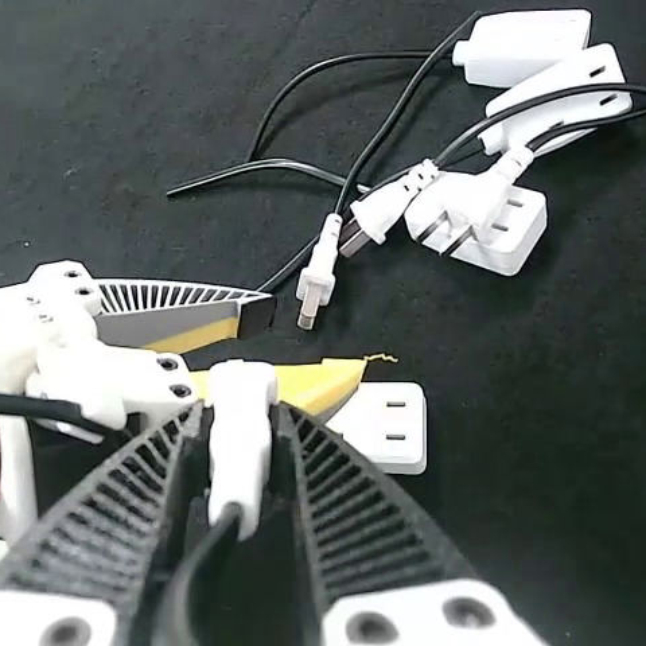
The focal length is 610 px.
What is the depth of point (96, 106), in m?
0.371
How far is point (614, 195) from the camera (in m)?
0.246
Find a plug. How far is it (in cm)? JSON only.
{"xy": [244, 446], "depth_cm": 11.8}
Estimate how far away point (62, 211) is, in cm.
34.9
